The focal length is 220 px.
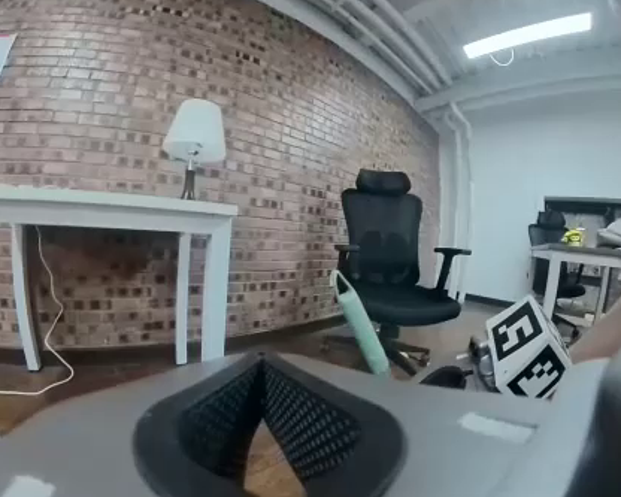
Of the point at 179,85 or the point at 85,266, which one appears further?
the point at 179,85

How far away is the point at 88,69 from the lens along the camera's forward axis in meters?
0.545

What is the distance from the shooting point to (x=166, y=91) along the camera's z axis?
823mm

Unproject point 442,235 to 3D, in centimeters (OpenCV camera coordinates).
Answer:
(191.3, -18.2, 315.9)

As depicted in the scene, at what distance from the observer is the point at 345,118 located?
1691 mm

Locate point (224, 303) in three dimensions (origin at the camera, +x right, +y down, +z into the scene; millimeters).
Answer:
(-224, 150, 561)

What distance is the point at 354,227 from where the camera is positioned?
1384mm

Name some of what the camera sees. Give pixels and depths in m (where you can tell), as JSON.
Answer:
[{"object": "strip light", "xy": [526, 38]}, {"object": "lamp", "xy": [194, 136], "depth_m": 0.563}, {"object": "white tabletop", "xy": [79, 206], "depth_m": 0.314}, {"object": "brick wall", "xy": [79, 57]}]

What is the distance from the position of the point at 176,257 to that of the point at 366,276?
1073mm

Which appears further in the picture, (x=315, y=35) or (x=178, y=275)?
(x=315, y=35)

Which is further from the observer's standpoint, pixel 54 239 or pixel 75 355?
pixel 75 355

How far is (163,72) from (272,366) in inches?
53.84

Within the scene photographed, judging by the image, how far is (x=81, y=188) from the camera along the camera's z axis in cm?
63.3

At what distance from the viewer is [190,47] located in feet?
2.806

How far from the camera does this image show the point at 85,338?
2.217 feet

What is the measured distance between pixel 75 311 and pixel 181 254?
1.894 ft

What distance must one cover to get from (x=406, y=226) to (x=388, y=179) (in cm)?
32.1

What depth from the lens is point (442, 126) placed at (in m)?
3.029
